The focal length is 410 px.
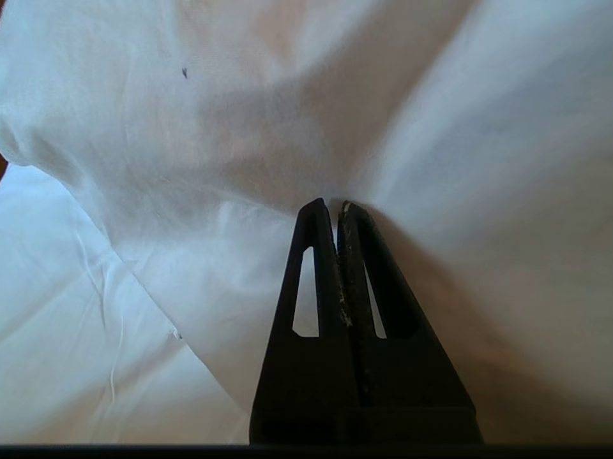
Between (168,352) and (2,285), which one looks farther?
(2,285)

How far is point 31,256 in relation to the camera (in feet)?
1.163

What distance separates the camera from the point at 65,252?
0.334 m

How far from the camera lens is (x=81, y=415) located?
0.838 ft

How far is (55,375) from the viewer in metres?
0.278

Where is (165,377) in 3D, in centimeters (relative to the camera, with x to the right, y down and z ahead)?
(-8.5, 8.9, 24.6)

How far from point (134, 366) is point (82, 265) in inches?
4.14

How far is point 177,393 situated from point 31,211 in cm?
26.6

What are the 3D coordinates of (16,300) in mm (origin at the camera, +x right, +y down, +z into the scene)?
(-238, 59, 335)

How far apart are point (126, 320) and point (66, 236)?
0.393ft

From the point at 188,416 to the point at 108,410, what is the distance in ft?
0.194

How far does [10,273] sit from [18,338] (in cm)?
7.5

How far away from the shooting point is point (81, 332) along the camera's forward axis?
0.287 m

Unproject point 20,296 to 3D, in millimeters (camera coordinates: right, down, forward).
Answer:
(-236, 55, 336)

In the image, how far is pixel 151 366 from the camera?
253 millimetres

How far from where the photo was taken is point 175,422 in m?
0.231

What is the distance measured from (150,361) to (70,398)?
6.4 cm

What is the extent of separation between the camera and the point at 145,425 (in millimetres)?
237

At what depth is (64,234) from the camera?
1.134 ft
